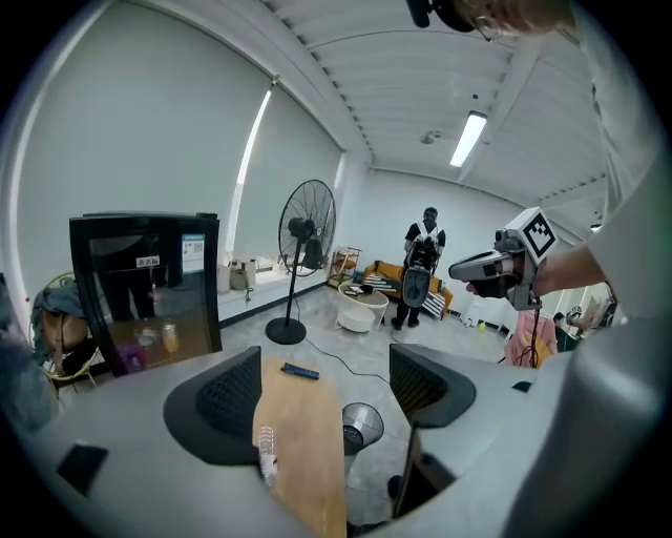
How far into the scene is the point at (265, 208), counting from the camera (cm)?
159

What's the camera depth reading for the point at (479, 308) (cm)?
249

Verify: the point at (394, 145) has smaller depth from the camera than the point at (245, 321). Answer yes or no.
no

Range to the point at (435, 232) (cm)?
166

From the camera's point of view, how much farther is the point at (353, 244) than the point at (459, 334) (cm)?
147

Distance of the point at (394, 145) relative to the point at (265, 208) (cm)?
261

